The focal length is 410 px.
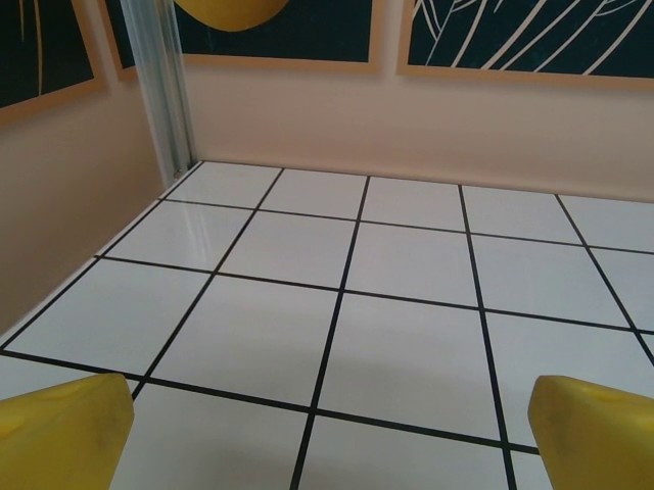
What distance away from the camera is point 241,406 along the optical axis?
219 millimetres

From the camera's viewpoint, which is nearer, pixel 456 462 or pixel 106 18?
pixel 456 462

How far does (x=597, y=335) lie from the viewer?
264 millimetres

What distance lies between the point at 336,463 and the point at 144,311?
16.7 centimetres

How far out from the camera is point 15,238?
315 millimetres

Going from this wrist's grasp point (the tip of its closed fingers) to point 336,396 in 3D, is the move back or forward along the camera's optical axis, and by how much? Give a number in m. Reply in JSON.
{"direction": "forward", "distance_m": 0.131}

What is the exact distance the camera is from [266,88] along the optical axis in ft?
1.54

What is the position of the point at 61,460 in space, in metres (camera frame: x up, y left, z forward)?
(-0.039, 0.048, 0.072)

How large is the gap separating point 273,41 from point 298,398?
1.249 ft

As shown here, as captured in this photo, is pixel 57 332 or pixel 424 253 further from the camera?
pixel 424 253

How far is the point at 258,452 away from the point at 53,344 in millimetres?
155

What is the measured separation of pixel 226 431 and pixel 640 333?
27.0cm

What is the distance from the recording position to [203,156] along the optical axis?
1.753 ft

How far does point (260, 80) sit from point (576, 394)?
46.4 cm

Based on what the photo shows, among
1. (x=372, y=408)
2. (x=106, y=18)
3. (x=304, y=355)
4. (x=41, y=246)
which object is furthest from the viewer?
(x=106, y=18)

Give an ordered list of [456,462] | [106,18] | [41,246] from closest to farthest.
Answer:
[456,462], [41,246], [106,18]

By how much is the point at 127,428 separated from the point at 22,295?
0.30 m

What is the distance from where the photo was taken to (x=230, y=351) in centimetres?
25.1

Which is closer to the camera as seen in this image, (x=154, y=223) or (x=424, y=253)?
(x=424, y=253)

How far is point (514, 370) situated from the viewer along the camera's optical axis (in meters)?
0.24

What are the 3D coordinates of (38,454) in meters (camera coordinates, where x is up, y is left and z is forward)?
(-0.035, 0.048, 0.067)

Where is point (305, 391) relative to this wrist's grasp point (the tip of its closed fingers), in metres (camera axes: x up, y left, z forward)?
(-0.047, 0.013, 0.134)

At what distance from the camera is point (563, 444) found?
0.271 ft

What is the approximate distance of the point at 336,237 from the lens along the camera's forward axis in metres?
0.36

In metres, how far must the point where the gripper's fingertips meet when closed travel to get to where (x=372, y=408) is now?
0.14

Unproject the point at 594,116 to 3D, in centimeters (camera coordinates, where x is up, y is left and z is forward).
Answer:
(13.6, -28.1, 41.8)

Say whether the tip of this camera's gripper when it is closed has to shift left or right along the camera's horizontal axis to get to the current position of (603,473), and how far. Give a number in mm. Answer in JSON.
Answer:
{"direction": "right", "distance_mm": 48}
